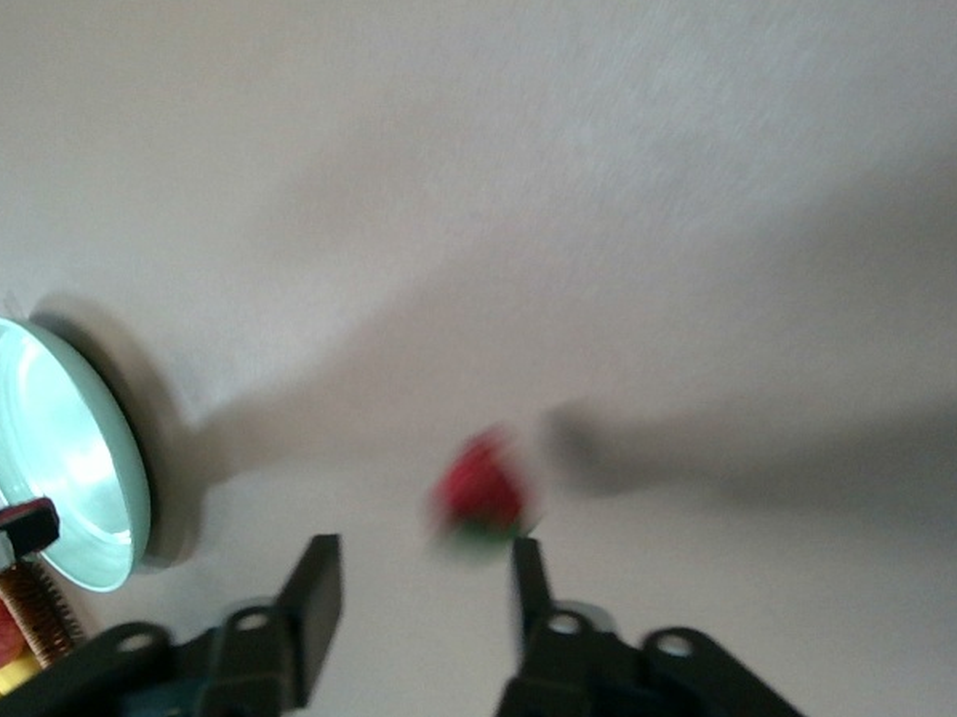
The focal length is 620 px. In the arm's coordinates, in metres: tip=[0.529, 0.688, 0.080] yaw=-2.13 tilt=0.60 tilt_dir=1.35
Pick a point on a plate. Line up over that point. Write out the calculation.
Plate: pixel (53, 436)
Spot straight below the gripper: (518, 487)
Gap right in the image ≈ -0.393 m
Gap up in the image ≈ -0.089 m (as if seen from straight overhead; perspective puts the point's pixel above the landing spot)
Image right, in the arm's axes = (cos(yaw), sin(yaw)) = (cos(-2.13), sin(-2.13)) = (-0.531, -0.848)
Image up, in the arm's axes = (-sin(yaw), cos(yaw)) = (0.848, -0.531)
Move = gap right · image right + gap up · image up = -0.393 · (-0.531, -0.848) + (-0.089) · (0.848, -0.531) = (0.133, 0.381) m
Goal = tip + move = (0.529, 0.688) + (0.133, 0.381) = (0.662, 1.069) m
Length of the move = √(0.133² + 0.381²) = 0.404 m
Already lined up (within 0.02 m)? 0.404 ≥ 0.02, so no
